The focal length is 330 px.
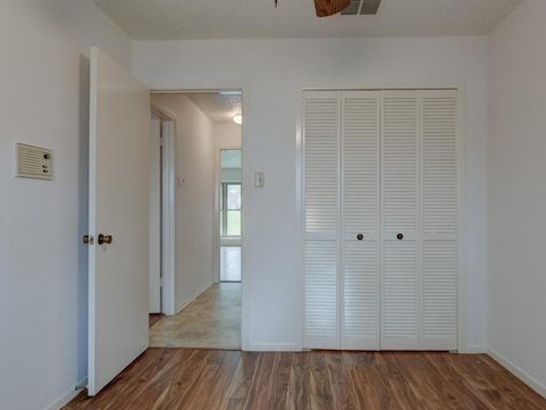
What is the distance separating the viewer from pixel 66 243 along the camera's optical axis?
6.54 ft

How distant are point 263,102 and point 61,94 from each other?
133cm

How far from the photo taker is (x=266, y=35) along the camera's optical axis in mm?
2602

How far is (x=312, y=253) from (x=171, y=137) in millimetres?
2041

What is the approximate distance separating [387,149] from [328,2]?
135cm

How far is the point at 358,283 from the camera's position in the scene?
2.57 metres

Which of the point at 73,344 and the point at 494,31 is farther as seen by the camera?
the point at 494,31

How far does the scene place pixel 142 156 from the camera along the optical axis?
2.61 meters

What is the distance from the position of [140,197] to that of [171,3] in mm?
1340

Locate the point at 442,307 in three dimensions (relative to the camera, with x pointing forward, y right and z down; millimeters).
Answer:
(2502, 1330, 802)

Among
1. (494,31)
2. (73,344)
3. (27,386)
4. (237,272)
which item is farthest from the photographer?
(237,272)

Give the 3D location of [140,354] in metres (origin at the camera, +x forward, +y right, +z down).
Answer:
(2.56, -1.00, 1.14)

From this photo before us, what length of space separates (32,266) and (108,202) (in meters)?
0.54

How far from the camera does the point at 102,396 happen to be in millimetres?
2005

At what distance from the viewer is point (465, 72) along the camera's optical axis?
253 cm

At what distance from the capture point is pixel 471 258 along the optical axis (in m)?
2.49

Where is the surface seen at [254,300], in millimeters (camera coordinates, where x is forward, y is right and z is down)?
(2616, -137, 756)

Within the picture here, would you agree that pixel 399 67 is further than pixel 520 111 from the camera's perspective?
Yes

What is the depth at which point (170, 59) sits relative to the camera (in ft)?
8.99

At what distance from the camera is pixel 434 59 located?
2551mm

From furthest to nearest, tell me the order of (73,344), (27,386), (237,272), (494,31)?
(237,272) → (494,31) → (73,344) → (27,386)

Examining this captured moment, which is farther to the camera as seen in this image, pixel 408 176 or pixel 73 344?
pixel 408 176

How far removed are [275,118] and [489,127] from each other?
1.66 metres
